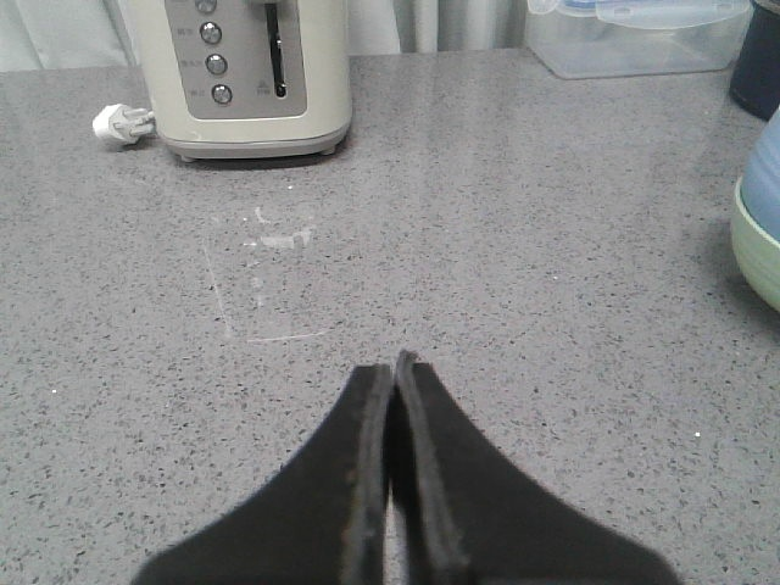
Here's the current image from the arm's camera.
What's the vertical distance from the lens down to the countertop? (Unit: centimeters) 22.8 cm
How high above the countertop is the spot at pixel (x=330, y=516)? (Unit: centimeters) 16.3 cm
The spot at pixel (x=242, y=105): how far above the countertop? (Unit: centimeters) 5.6 cm
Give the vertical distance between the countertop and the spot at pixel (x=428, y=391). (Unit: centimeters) 14.4 cm
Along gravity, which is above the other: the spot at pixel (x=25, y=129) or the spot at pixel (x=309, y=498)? The spot at pixel (x=309, y=498)
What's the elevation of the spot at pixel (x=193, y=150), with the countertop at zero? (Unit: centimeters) 2.0 cm
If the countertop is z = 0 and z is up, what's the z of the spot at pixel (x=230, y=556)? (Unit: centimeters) 16.8 cm
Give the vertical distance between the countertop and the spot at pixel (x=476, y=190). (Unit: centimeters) 0.0 cm
